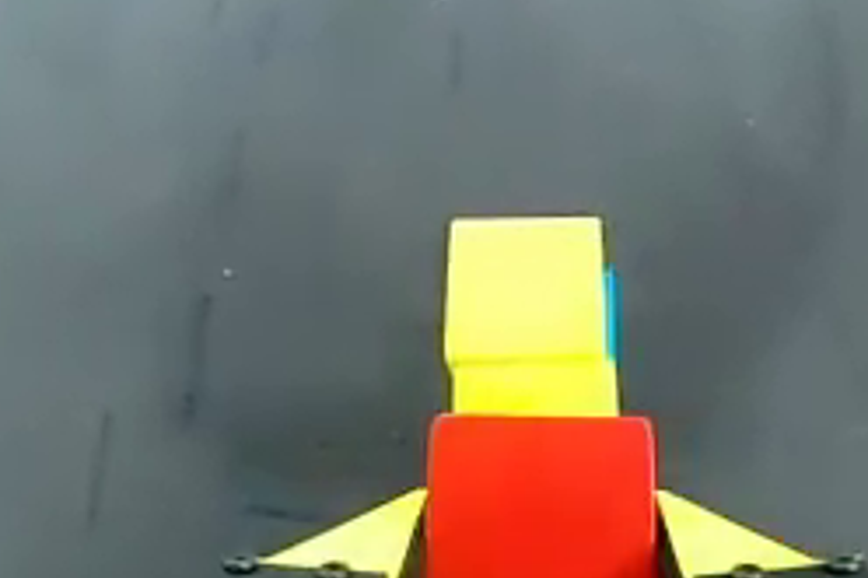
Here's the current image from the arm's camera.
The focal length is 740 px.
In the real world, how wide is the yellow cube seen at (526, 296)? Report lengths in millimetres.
31
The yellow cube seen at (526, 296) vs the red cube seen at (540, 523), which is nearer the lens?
red cube
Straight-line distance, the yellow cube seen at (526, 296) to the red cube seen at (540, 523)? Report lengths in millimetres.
50
